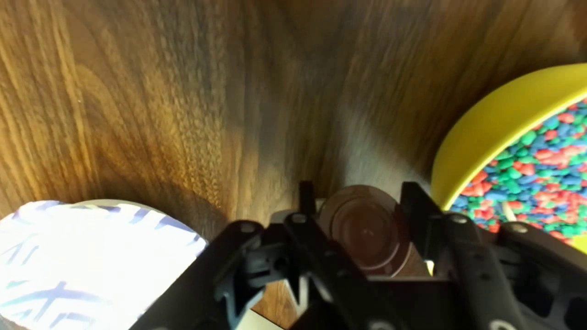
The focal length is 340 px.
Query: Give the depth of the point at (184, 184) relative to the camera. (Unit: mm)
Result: 223 mm
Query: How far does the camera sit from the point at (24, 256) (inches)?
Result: 8 in
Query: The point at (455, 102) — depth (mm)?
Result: 202 mm
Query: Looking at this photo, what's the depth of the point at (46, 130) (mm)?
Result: 190 mm
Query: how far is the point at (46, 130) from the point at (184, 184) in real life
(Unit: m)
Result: 0.08 m
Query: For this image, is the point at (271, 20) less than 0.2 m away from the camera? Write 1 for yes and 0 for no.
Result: 1
